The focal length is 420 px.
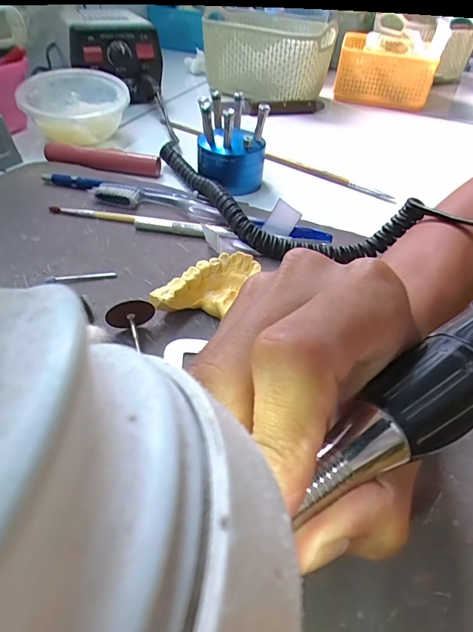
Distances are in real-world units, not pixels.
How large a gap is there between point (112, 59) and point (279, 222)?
0.332m

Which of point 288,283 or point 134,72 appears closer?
point 288,283

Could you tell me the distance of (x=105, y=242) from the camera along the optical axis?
299 mm

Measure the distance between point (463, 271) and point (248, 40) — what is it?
17.08 inches

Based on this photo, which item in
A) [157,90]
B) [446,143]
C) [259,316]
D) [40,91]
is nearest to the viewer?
[259,316]

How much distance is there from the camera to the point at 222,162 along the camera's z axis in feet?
1.143

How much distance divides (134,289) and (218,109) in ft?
0.648

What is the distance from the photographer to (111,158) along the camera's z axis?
380 mm

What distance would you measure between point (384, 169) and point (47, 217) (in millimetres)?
477

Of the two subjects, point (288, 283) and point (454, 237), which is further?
point (454, 237)

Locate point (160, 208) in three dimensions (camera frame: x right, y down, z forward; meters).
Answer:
(-0.060, -0.086, 0.337)

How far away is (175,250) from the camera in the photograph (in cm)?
29.6

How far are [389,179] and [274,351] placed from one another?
2.023 ft

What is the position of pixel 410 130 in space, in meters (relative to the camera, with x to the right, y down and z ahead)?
(0.225, -0.239, 0.545)

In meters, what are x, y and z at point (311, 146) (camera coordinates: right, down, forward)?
(0.101, -0.227, 0.569)

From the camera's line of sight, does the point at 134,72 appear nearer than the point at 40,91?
No

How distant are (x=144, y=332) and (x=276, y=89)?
1.422ft

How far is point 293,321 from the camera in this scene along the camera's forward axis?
0.321ft

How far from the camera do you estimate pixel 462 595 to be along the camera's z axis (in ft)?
0.494

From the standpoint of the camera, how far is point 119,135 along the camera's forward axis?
442 mm

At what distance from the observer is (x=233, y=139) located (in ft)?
1.131

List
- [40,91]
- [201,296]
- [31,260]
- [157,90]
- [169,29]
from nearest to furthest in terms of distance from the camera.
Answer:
[201,296] < [31,260] < [40,91] < [157,90] < [169,29]

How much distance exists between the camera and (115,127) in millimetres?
431
